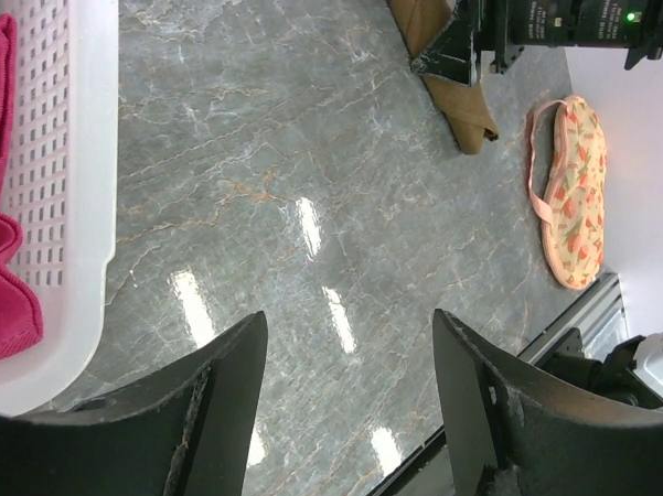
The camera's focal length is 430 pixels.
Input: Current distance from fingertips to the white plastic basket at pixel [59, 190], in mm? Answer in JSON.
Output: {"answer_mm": 141}
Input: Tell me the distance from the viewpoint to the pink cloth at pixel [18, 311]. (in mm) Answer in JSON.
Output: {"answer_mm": 191}
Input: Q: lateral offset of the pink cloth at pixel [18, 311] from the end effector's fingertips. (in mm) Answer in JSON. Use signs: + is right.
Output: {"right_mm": -148}
